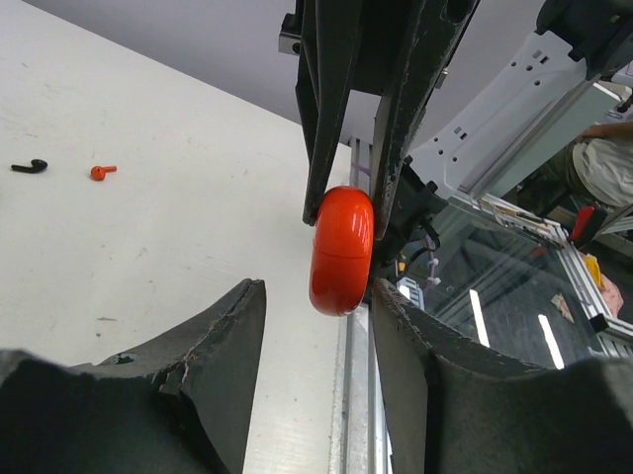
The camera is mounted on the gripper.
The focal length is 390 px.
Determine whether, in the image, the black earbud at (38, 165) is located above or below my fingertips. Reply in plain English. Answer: The black earbud at (38, 165) appears above the fingertips in the image.
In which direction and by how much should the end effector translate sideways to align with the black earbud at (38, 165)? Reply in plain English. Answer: The off-center distance of the black earbud at (38, 165) from the gripper centerline is 31.0 cm to the left.
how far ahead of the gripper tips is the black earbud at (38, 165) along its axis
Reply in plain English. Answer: Counting only the direction the gripper points, the black earbud at (38, 165) is ahead of the jaw tips by 24.8 cm.
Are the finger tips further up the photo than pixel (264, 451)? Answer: Yes.
